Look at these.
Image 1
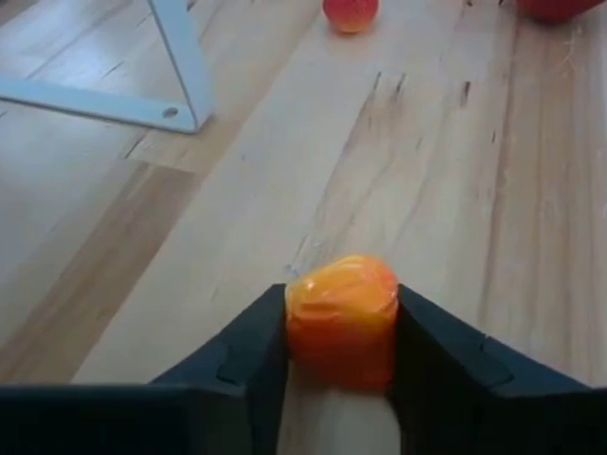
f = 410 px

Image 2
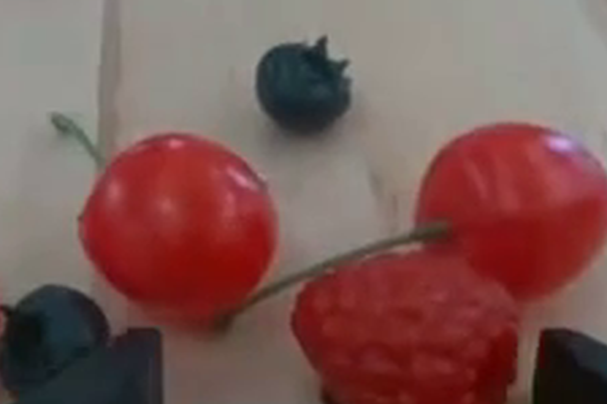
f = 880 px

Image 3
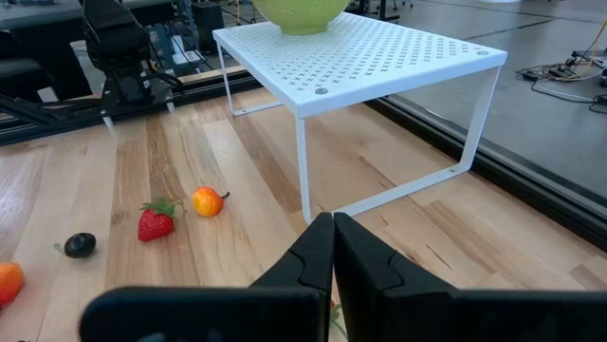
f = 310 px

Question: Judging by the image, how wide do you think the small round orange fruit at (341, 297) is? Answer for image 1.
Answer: Roughly 2.3 centimeters.

